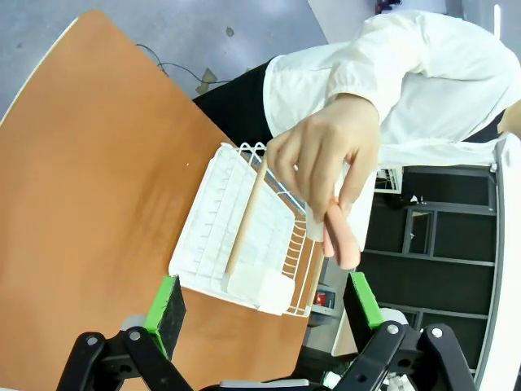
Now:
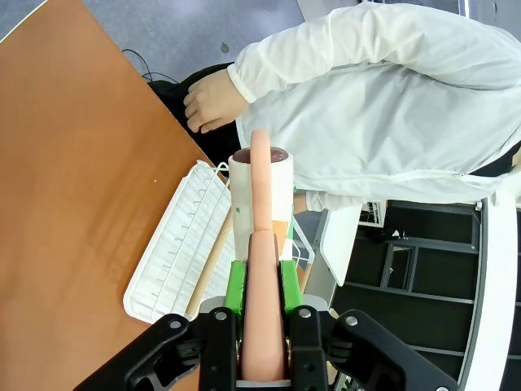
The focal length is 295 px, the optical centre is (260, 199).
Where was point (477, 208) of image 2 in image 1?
[492, 169]
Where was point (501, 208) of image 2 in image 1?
[515, 168]
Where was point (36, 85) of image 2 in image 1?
[79, 94]
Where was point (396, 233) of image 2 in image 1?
[414, 198]
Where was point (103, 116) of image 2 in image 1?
[139, 113]
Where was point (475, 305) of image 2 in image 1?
[496, 267]
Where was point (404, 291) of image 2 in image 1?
[425, 255]
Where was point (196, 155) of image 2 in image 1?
[220, 139]
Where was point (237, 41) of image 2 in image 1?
[241, 24]
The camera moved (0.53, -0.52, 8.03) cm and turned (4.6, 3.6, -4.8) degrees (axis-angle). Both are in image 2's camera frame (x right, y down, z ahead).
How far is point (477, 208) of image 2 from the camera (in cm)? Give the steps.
Match in image 1: (492, 169)
Lens distortion: too large to triangulate
Depth ~ 419.1 cm
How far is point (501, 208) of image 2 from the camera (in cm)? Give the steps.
Match in image 1: (515, 168)
Lens distortion: too large to triangulate
Depth ~ 381.8 cm
